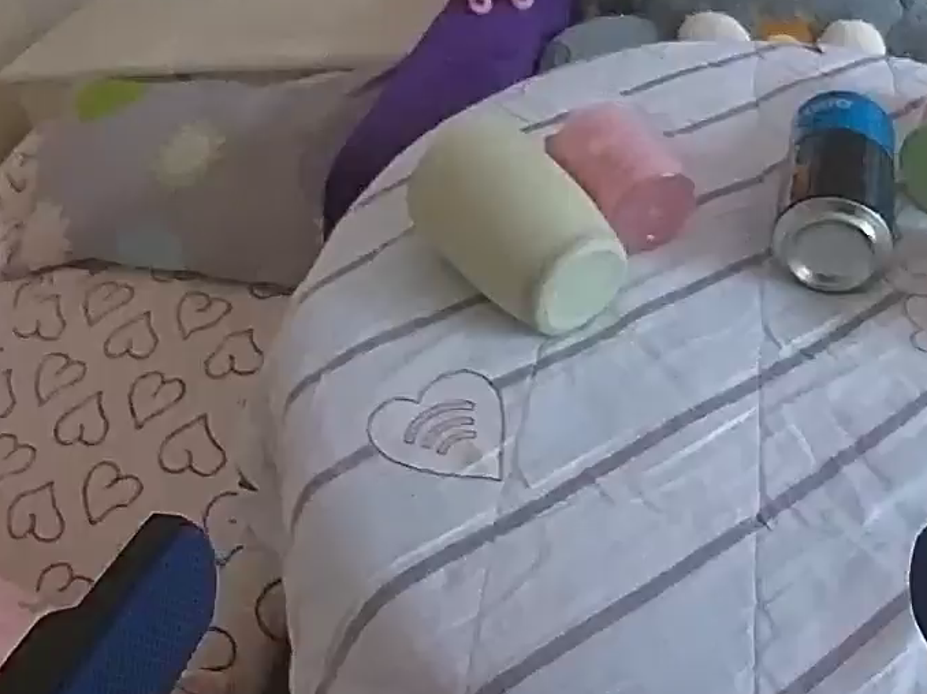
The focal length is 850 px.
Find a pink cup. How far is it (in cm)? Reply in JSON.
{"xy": [625, 174], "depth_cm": 44.2}
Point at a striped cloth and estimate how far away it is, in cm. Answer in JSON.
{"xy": [714, 515], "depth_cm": 33.7}
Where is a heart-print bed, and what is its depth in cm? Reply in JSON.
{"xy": [30, 392], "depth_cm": 99.1}
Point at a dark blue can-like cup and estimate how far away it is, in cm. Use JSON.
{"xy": [837, 187], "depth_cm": 40.5}
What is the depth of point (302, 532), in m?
0.362
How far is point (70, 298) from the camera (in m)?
1.128
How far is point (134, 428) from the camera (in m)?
0.942
